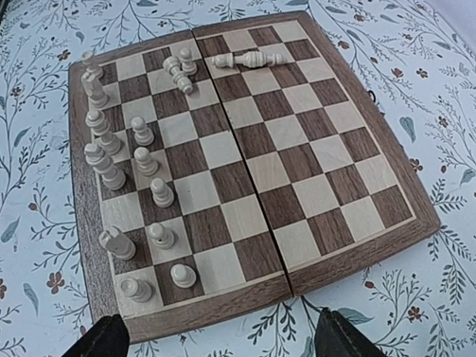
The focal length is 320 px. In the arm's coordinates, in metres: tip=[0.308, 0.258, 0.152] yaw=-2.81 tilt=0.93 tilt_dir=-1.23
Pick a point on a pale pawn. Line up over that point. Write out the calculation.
Pale pawn: at (183, 275)
Spot straight below the gripper: (222, 327)
Gap right in the image ≈ -0.023 m
Gap up in the image ≈ 0.033 m
Image right, in the arm's axes = (cos(yaw), sin(yaw)) = (cos(-2.81), sin(-2.81)) = (-0.946, -0.326)
Image up, in the arm's axes = (-sin(yaw), cos(yaw)) = (0.326, -0.946)
Move = gap right · image right + gap up · image up = -0.023 · (-0.946, -0.326) + 0.033 · (0.326, -0.946) = (0.033, -0.024) m
New position = tip + move = (0.308, 0.258) + (0.033, -0.024) = (0.341, 0.234) m
Length of the move = √(0.033² + (-0.024)²) = 0.041 m
Lined up before moving (within 0.02 m)? 0.041 ≥ 0.02, so no
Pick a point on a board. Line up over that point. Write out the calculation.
Board: at (296, 187)
Spot straight below the gripper: (222, 327)
Gap right in the image ≈ 0.060 m
Gap up in the image ≈ 0.102 m
Image right, in the arm's axes = (cos(yaw), sin(yaw)) = (cos(-2.81), sin(-2.81)) = (-0.946, -0.326)
Image up, in the arm's axes = (-sin(yaw), cos(yaw)) = (0.326, -0.946)
Move = gap right · image right + gap up · image up = 0.060 · (-0.946, -0.326) + 0.102 · (0.326, -0.946) = (-0.024, -0.116) m
New position = tip + move = (0.308, 0.258) + (-0.024, -0.116) = (0.284, 0.142) m
Length of the move = √((-0.024)² + (-0.116)²) = 0.118 m
Lined up before moving (within 0.02 m)? 0.118 ≥ 0.02, so no
